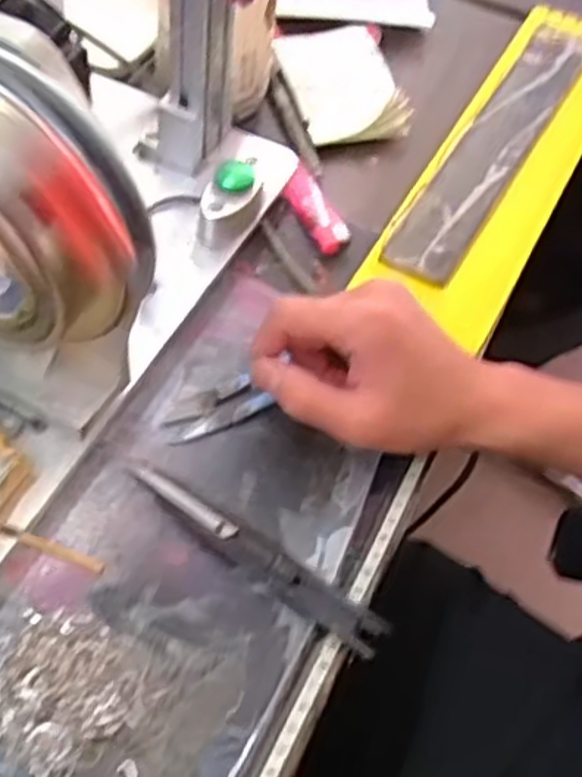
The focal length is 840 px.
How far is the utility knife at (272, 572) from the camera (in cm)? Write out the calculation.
Edges: (127, 466), (377, 642)
True span across the line of sight ~ 14.4 cm
Apparent span = sqrt((377 - 127)**2 + (642 - 466)**2) = 306 px
Distance = focal length * true span / apparent span = 840 * 14.4 / 306 = 39.5 cm
